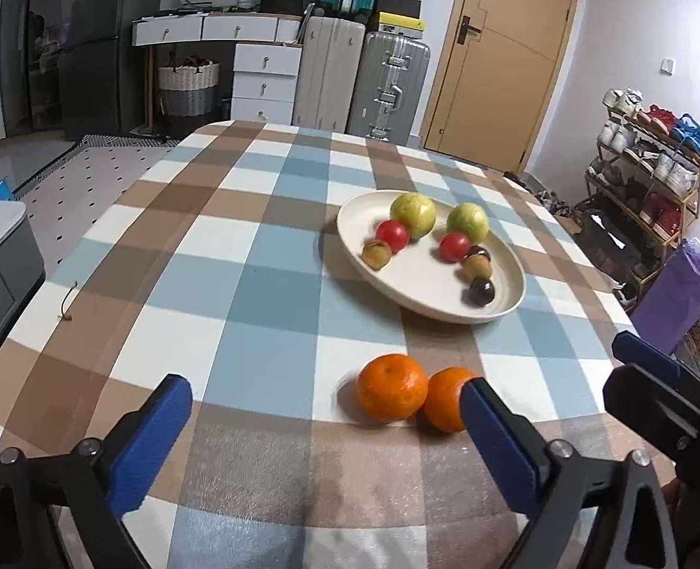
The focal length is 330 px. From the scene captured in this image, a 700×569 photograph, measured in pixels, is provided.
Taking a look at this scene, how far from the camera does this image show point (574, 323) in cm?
31.3

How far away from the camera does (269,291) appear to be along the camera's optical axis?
0.25 metres

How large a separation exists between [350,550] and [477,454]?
0.331 ft

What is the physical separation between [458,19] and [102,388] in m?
2.46

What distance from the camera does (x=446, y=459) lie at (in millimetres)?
175

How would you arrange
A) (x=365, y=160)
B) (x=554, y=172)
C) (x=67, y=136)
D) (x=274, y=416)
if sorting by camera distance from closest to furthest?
(x=274, y=416), (x=365, y=160), (x=67, y=136), (x=554, y=172)

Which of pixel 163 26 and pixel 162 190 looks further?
pixel 163 26

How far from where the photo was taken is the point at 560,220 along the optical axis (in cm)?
135.7

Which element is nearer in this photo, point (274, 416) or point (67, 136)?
point (274, 416)

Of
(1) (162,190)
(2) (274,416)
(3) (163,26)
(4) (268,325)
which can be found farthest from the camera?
(3) (163,26)

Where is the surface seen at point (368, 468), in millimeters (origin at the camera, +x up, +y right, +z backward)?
(-103, 12, -164)

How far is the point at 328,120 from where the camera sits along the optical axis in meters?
1.61

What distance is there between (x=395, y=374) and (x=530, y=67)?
2615mm

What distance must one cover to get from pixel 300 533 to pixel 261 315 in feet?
0.49

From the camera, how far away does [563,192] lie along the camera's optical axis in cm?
192.5

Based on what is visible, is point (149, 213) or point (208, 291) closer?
point (208, 291)

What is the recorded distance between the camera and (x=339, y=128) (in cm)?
164.5

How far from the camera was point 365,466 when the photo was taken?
6.46 inches

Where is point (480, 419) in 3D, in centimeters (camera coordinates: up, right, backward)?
(-4.4, 4.4, -9.6)

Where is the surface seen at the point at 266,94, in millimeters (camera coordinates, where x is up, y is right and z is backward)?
(1014, -429, -1491)

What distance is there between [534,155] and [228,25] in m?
2.35

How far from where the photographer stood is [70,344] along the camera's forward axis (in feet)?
0.53

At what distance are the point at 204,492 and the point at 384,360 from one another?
12.5cm
